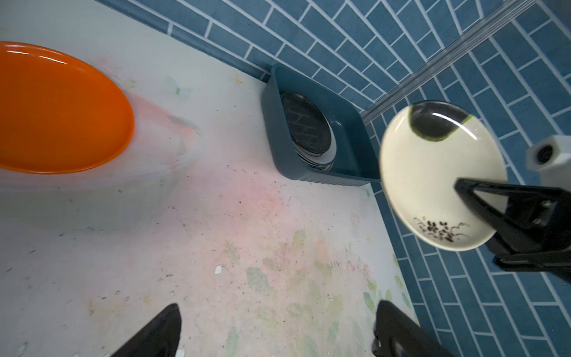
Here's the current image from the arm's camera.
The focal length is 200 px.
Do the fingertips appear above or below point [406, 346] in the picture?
above
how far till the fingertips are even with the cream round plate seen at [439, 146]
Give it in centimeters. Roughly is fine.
16
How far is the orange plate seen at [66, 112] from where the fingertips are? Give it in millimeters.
317
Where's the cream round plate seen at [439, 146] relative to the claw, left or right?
right
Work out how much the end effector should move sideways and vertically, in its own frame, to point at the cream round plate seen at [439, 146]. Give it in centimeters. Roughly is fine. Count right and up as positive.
18, 3
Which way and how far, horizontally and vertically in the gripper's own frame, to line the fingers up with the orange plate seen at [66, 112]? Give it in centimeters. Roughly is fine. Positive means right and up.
-24, 6
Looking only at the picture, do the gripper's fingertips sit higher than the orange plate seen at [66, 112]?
no
